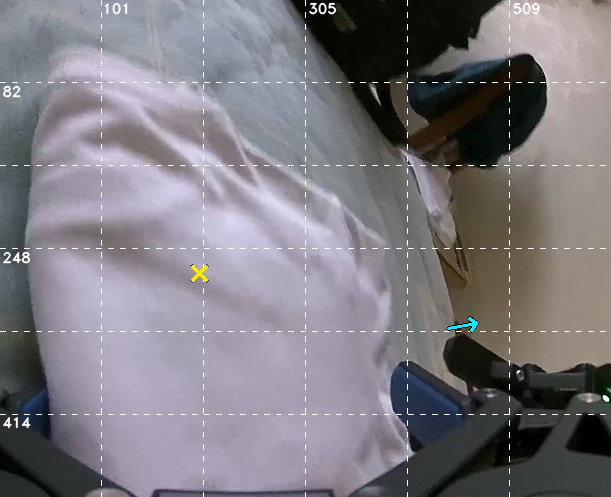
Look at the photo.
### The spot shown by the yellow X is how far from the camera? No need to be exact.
0.16 m

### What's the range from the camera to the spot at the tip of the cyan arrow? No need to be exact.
1.57 m

